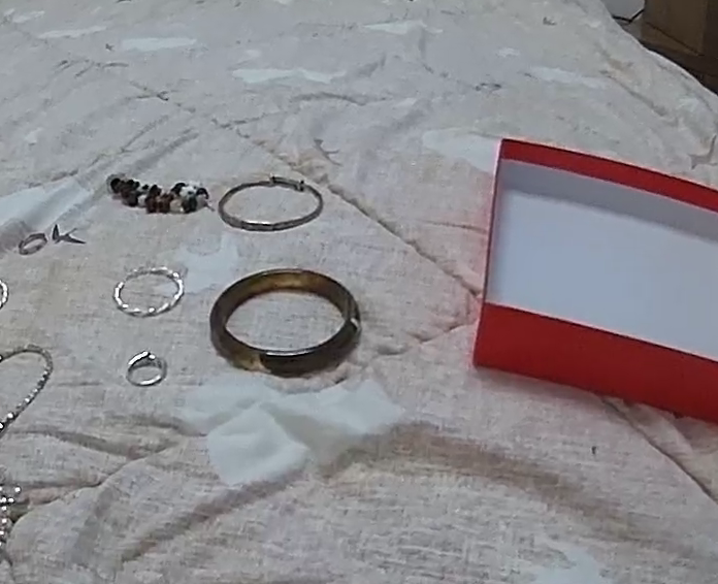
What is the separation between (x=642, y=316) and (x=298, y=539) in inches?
9.83

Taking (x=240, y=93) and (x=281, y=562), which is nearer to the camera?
(x=281, y=562)

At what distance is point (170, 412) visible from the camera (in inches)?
10.68

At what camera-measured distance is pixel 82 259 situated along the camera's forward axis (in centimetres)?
36.9

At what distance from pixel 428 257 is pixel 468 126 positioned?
219 millimetres

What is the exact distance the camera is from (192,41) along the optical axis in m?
0.820

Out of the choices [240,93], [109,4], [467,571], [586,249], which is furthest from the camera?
[109,4]

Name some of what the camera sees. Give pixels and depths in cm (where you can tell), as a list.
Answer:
- empty red box [653,289]: 38.0 cm
- dark bangle [284,322]

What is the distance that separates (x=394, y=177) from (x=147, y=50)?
51.6 centimetres

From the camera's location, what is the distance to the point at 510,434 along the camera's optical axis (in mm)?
269

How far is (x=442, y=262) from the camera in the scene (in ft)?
1.250

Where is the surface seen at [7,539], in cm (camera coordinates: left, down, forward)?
(14.1, 9.9, 21.4)

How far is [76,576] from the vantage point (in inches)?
7.86

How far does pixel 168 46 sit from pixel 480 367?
69.7 cm

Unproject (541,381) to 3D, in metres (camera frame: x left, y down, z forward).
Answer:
(-0.091, 0.040, 0.301)

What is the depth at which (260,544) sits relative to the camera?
0.715 ft

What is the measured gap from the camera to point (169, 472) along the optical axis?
24.4 cm

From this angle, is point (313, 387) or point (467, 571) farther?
point (313, 387)
